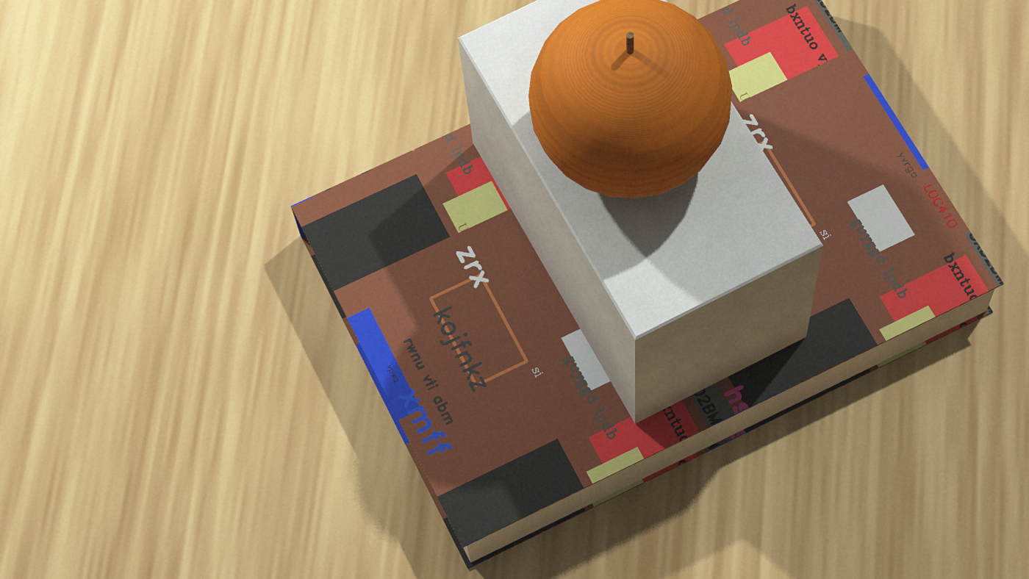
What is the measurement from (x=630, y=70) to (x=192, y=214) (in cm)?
25.3

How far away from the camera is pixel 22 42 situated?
3.100 feet

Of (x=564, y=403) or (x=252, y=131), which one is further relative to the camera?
(x=252, y=131)

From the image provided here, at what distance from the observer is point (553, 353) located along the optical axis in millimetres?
846

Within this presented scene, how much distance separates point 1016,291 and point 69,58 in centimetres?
40.2

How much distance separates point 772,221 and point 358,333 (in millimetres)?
175

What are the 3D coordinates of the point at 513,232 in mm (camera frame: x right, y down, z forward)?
(0, -22, 867)

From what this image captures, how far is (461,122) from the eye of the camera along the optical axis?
0.919 meters

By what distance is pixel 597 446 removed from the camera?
83.0 cm

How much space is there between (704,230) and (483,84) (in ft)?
0.323

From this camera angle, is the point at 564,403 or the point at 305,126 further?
the point at 305,126

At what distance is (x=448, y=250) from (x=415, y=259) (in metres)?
0.013

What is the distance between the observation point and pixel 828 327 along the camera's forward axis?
2.770ft

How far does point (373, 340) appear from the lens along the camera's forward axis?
85.1 cm

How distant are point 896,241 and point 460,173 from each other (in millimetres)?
171

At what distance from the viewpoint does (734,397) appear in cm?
83.5

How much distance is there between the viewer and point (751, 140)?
2.567 ft

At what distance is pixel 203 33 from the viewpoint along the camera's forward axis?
0.942 m

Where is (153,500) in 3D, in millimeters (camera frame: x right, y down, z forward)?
(-139, 81, 861)

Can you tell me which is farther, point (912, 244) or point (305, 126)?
point (305, 126)

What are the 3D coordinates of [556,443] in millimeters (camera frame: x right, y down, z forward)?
(16, 57, 831)
